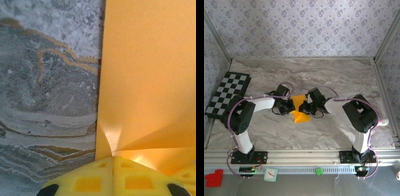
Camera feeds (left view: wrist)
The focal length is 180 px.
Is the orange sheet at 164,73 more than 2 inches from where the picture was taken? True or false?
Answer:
True.
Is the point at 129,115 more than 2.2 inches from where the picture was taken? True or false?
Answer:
True.
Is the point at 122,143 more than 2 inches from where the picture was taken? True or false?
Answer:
True.
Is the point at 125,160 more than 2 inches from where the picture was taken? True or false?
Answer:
True.
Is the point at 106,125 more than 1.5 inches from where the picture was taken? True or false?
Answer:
True.
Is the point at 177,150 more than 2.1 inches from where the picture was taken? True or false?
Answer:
True.
